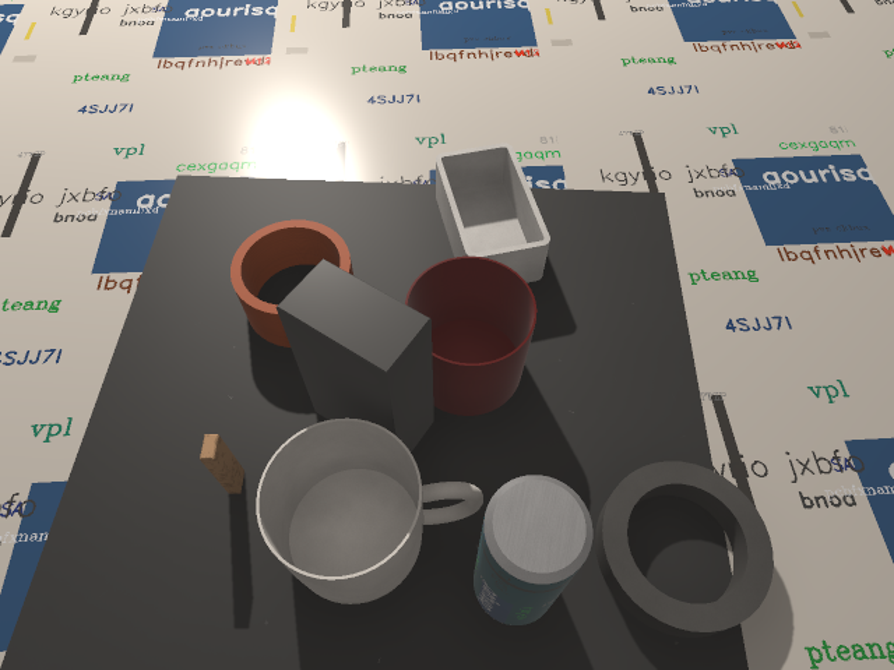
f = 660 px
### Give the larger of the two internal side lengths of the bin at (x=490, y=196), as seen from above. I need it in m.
0.11 meters

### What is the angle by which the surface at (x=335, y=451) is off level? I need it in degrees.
88°

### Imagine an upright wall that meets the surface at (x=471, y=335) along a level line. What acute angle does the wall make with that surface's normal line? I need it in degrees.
0°

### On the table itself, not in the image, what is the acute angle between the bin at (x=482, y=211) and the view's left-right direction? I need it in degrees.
77°

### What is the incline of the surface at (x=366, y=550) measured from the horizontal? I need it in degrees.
0°

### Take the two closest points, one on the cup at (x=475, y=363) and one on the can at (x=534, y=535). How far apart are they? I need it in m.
0.09 meters

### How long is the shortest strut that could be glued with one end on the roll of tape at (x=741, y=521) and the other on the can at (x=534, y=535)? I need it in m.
0.03 meters

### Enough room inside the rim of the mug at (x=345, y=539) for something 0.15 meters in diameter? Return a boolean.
false

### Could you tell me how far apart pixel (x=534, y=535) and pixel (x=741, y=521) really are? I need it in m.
0.19 meters

